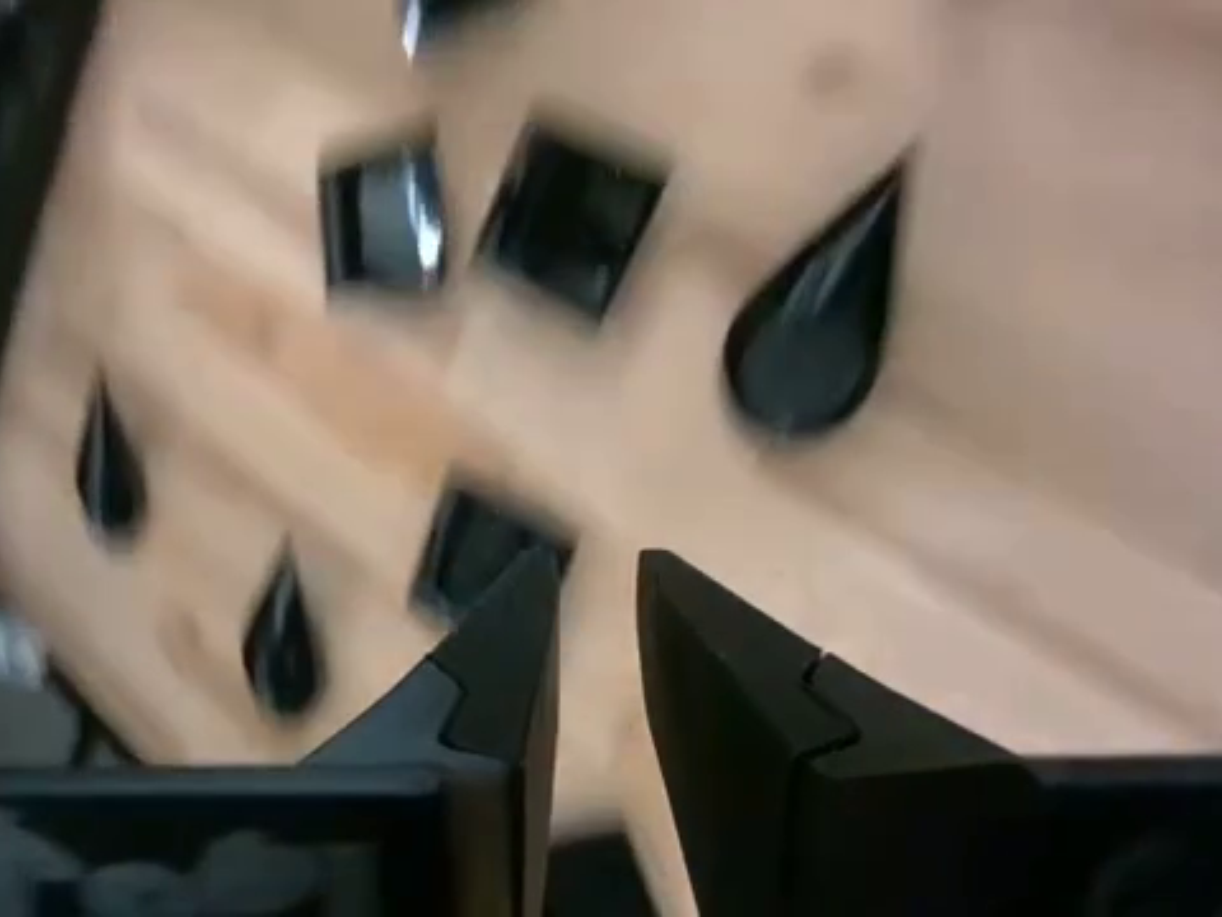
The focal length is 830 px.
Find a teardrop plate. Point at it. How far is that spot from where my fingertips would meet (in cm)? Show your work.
Where the fingertips would meet: pixel (616, 593), depth ≈ 10.9 cm
Teardrop plate: pixel (821, 322), depth ≈ 26.6 cm
Forward = object depth - fingertip depth = 26.6 - 10.9 = 15.7 cm
Right of the fingertips ≈ 8.1 cm
Down from the fingertips ≈ -6.0 cm
Total distance = √(forward² + right² + down²) = √(15.7² + 8.1² + (-6.0)²) = 18.7 cm
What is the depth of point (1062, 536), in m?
0.25
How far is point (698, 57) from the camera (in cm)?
29.1
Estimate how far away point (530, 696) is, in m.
0.07
